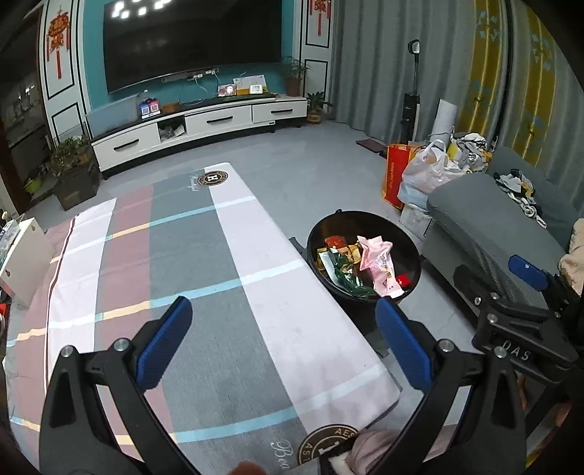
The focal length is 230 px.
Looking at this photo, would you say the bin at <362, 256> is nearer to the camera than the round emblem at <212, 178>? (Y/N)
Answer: Y
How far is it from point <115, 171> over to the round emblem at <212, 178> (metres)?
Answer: 1.634 metres
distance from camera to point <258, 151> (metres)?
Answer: 1.733 metres
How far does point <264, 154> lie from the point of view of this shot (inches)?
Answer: 66.4 inches
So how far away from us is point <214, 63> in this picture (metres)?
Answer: 1.538 metres
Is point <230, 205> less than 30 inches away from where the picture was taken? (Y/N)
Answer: Y
